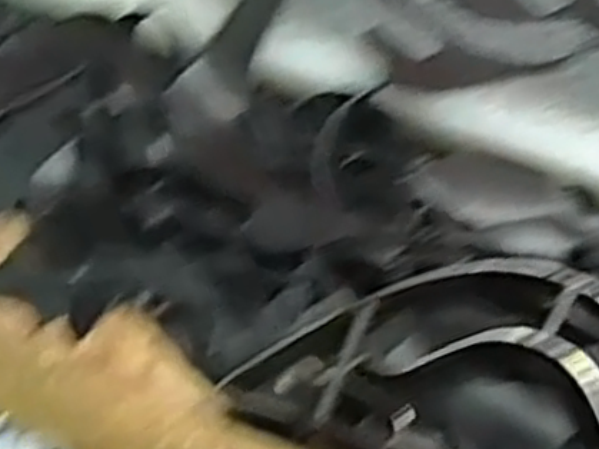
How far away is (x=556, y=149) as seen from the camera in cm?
53.7

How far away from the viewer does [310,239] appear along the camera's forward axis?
0.525 m

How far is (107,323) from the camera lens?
542 mm

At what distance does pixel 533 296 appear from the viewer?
0.513 metres

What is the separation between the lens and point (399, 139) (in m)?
0.574

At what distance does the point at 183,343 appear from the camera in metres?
0.529

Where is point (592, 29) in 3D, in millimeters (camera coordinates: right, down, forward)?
(161, -106, 559)

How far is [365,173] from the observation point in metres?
0.535

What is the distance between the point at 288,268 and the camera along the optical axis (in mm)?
524

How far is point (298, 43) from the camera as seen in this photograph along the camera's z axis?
0.582 metres
